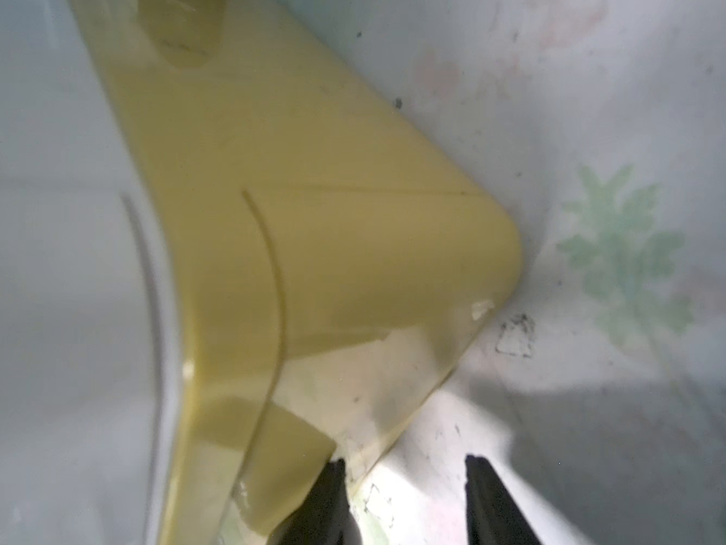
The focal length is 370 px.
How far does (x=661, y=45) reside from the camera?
6.0 cm

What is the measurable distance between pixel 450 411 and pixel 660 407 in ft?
0.174

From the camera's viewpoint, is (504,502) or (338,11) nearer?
(504,502)

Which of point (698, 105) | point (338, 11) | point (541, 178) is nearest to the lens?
point (698, 105)

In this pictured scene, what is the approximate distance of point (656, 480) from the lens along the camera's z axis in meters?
0.070

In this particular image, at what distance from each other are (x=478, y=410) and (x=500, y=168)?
0.061m

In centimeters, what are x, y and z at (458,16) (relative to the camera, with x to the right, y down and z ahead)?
(2.5, -6.1, 9.0)

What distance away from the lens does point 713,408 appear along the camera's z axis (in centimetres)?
6.1

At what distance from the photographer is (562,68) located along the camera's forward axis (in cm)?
7.3

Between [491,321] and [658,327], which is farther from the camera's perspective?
[491,321]

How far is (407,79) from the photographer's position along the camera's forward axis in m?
0.105

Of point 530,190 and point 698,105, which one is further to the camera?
point 530,190

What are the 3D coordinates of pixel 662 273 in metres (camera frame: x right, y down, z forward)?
(0.057, 0.000, 0.065)

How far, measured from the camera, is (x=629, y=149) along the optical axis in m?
0.066

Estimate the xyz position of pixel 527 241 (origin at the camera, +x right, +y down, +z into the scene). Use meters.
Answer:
(0.039, -0.007, 0.084)

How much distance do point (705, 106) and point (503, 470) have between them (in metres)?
0.088

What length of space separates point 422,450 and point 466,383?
0.031 metres

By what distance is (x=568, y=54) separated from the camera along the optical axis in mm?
72

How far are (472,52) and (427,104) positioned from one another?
17 millimetres

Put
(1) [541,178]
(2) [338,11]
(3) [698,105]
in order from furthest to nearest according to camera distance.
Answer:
(2) [338,11] → (1) [541,178] → (3) [698,105]

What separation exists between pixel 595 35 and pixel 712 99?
2.4 cm

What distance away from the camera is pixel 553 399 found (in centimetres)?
8.4

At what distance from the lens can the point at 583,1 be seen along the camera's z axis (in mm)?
69
